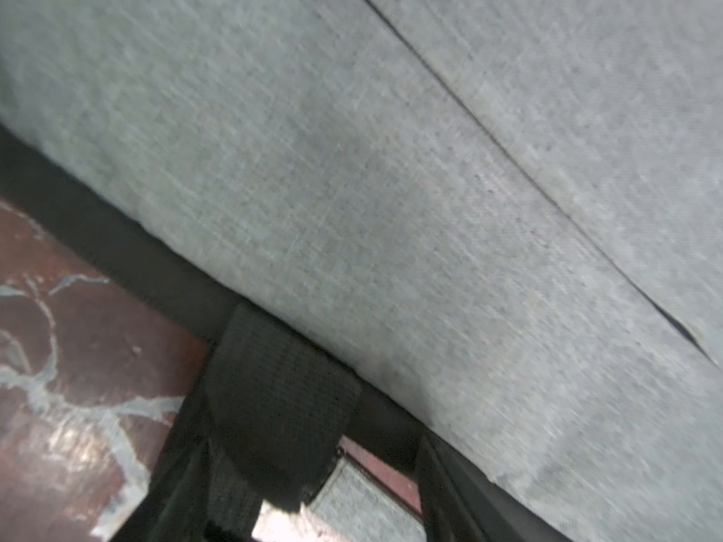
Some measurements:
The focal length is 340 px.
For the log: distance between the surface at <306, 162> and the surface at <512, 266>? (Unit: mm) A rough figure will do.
Approx. 63 millimetres
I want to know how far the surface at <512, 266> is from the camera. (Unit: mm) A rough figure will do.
Approx. 103 millimetres
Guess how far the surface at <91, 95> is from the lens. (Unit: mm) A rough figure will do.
Approx. 73 millimetres
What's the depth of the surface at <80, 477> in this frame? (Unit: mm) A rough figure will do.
Approx. 90 millimetres
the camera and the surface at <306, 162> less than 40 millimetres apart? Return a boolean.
False
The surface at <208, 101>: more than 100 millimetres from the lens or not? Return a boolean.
False
